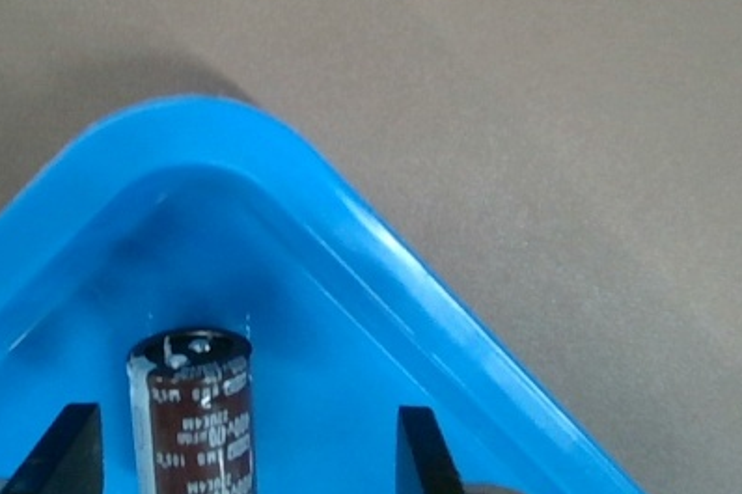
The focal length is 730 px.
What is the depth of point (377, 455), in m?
0.200
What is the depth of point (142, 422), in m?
0.166
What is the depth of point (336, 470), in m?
0.200
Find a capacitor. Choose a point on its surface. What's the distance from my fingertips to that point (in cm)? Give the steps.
Where the fingertips would meet: pixel (247, 461), depth ~ 16.4 cm
Capacitor: pixel (192, 442), depth ~ 16.4 cm
Ahead = object depth - fingertip depth = 16.4 - 16.4 = 0.0 cm
Right of the fingertips ~ -1.2 cm
Down from the fingertips ~ -0.5 cm
Distance = sqrt(ahead**2 + right**2 + down**2) = sqrt(0.0**2 + (-1.2)**2 + (-0.5)**2) = 1.3 cm
